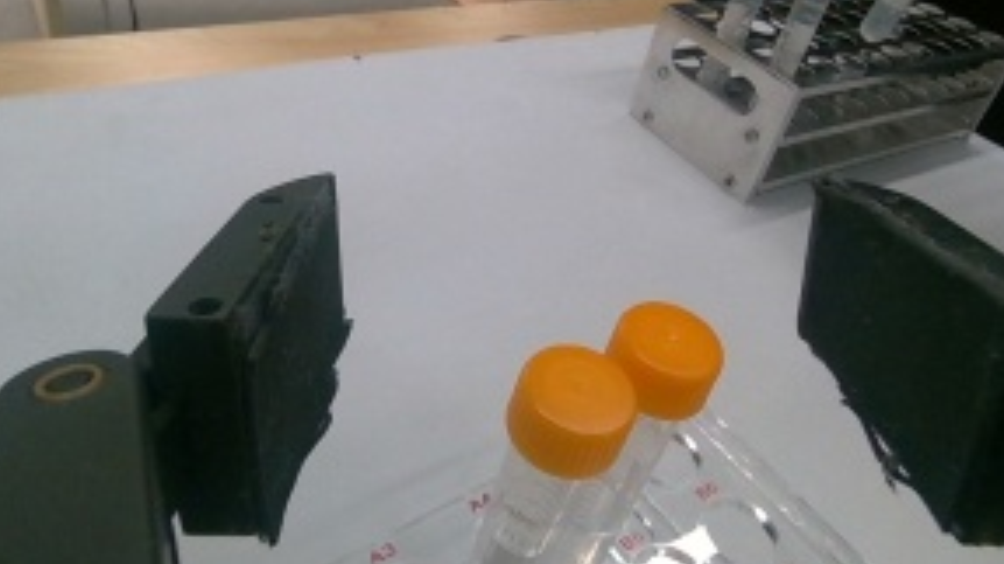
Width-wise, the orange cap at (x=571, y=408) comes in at 0.8 inches.
